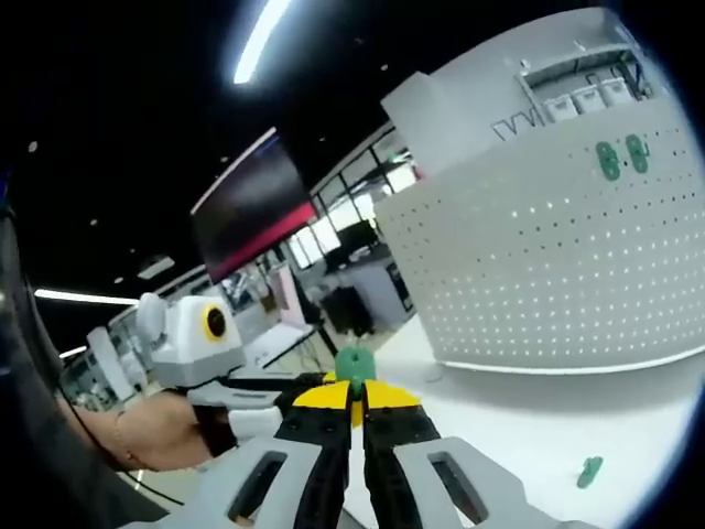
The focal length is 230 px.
Input: Looking at this photo, what's the depth of the spot at (359, 257) in meters? Reply in plain English.
Output: That's 3.06 meters.
Input: Looking at this photo, what's the depth of the spot at (467, 228) in meters? Reply in plain English.
Output: That's 0.31 meters.
Input: Looking at this photo, what's the depth of the spot at (520, 107) in meters? Reply in plain English.
Output: That's 1.54 meters.
